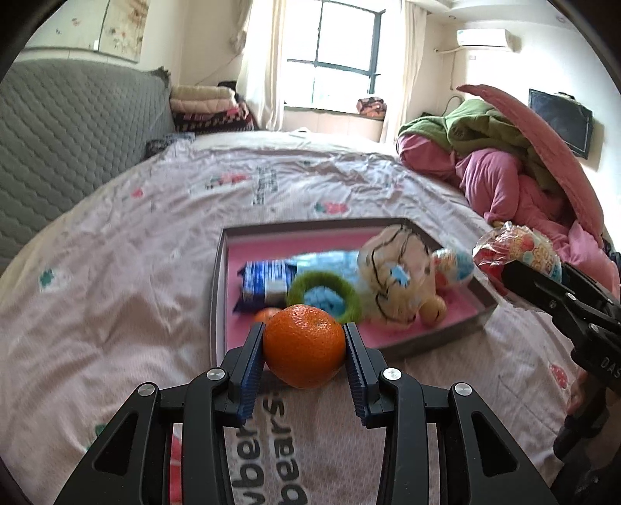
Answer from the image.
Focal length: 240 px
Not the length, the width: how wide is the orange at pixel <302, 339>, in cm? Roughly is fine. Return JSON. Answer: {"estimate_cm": 4}
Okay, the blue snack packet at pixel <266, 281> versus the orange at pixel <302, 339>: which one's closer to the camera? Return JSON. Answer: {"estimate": "orange"}
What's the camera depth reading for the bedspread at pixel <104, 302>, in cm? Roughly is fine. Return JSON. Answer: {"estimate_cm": 21}
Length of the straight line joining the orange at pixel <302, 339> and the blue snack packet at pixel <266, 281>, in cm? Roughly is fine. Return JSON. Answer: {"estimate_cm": 15}
